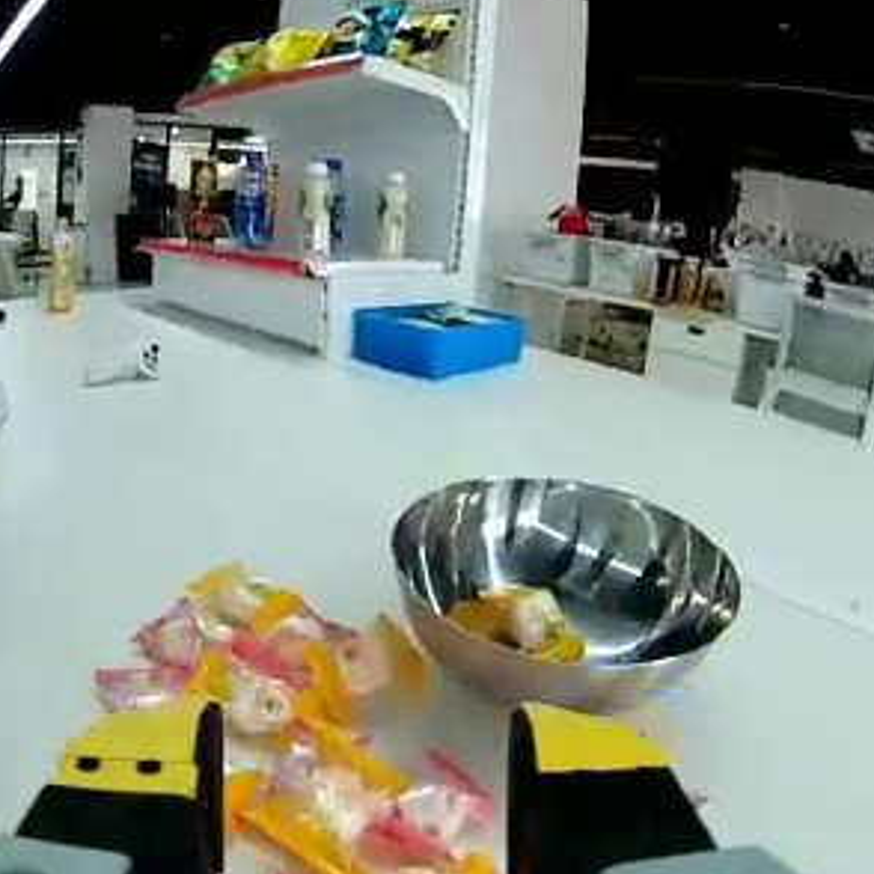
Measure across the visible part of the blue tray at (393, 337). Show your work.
Real span ≈ 30.9 cm
Edge pixels: (352, 341), (521, 341)
Span in the image = 521 - 352 = 169 px
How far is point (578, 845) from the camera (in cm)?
6.3
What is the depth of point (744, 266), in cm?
202.8
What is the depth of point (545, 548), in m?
0.392
